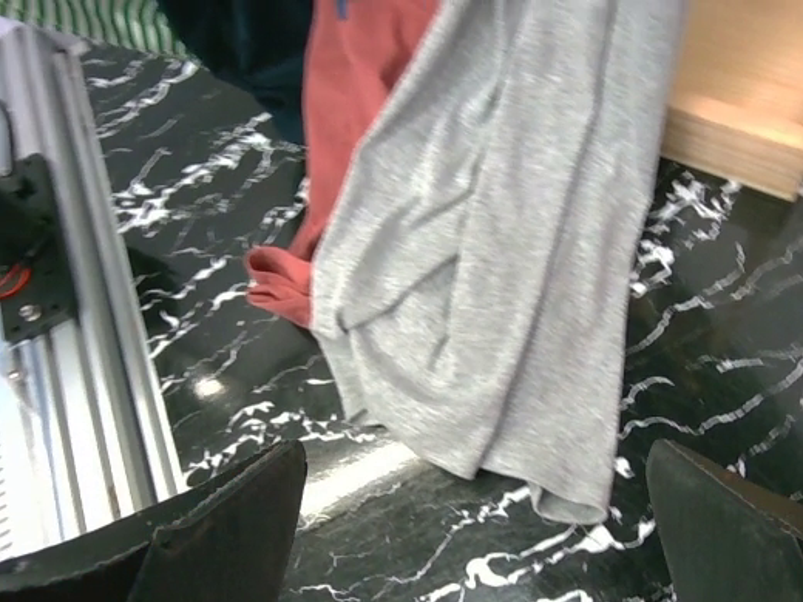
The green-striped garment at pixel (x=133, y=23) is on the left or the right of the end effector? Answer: left
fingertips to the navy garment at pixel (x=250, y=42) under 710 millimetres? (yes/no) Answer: Yes
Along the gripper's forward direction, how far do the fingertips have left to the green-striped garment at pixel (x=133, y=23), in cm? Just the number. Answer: 36.8
